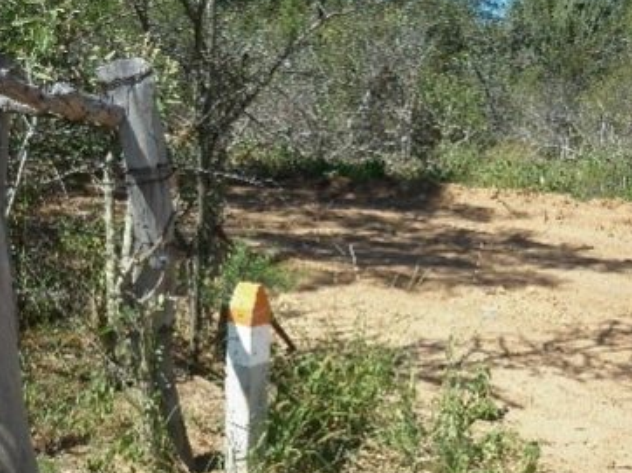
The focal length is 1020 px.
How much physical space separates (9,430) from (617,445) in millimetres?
3009

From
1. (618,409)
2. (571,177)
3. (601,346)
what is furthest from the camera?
(571,177)

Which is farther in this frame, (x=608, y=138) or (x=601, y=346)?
(x=608, y=138)

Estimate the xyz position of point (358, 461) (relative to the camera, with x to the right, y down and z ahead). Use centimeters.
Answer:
(19, 102, 457)

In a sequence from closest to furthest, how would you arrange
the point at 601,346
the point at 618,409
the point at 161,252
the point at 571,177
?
the point at 161,252 → the point at 618,409 → the point at 601,346 → the point at 571,177

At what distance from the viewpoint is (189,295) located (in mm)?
5632

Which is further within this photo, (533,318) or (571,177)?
(571,177)

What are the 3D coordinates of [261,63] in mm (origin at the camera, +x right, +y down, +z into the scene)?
(-363, -1142, 6965)

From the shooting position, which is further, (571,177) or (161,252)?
(571,177)

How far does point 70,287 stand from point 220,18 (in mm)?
1764

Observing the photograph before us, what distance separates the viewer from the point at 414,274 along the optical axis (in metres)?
7.70

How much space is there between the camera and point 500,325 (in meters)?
6.75

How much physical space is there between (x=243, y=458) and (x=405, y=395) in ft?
3.40

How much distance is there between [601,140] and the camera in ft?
45.5

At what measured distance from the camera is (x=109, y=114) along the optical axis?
4288 mm

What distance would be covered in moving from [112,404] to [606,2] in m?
17.4

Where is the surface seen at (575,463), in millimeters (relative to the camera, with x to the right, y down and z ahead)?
(1239, 1082, 4774)

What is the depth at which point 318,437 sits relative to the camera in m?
4.59

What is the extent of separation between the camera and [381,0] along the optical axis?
11038 millimetres

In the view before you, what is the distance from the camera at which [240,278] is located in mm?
6509

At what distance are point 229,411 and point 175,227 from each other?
2.83ft

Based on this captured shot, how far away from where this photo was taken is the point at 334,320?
649 centimetres

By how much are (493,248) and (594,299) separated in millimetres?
1749
